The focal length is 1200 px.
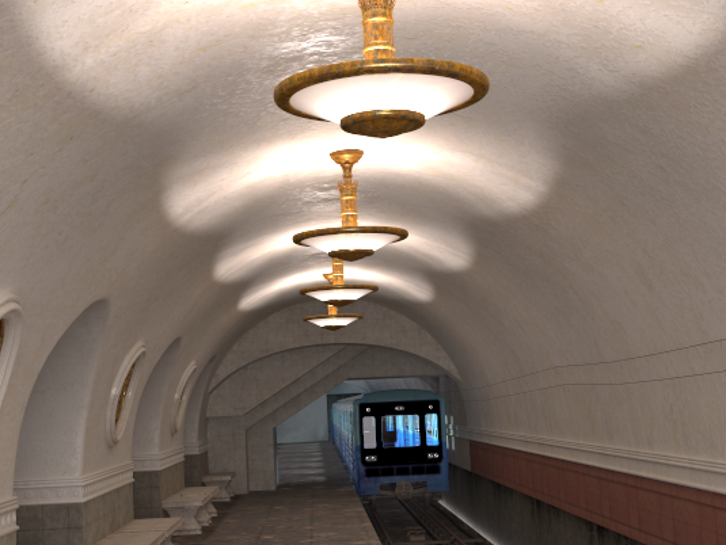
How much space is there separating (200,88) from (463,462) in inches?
796

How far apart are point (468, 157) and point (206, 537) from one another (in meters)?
9.14

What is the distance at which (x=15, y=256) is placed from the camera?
7488 mm

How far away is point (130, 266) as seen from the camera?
10.7m

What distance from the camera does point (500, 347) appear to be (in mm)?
18423

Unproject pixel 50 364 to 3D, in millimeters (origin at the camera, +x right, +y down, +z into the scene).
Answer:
(-3052, 896, 11717)

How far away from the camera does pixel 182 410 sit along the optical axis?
20.0 meters

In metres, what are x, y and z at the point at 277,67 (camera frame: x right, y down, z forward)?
(-0.54, -1.29, 7.56)

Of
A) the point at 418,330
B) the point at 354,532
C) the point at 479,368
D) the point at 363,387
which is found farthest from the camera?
the point at 363,387

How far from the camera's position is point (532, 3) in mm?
6411

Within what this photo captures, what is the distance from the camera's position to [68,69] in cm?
590

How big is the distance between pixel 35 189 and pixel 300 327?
1781 centimetres

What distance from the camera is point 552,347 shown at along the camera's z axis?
14.9 metres

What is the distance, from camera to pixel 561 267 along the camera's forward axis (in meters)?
12.0

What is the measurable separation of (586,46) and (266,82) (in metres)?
2.16

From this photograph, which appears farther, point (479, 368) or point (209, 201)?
point (479, 368)

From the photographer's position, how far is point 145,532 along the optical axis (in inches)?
527

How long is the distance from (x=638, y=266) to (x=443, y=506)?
2262 cm

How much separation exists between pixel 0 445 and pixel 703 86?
5502 mm

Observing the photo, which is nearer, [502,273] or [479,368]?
[502,273]

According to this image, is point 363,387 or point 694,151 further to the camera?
point 363,387

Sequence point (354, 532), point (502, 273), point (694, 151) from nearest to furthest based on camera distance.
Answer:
1. point (694, 151)
2. point (502, 273)
3. point (354, 532)

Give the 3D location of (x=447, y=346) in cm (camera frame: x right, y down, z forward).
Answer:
(167, 147, 2390)
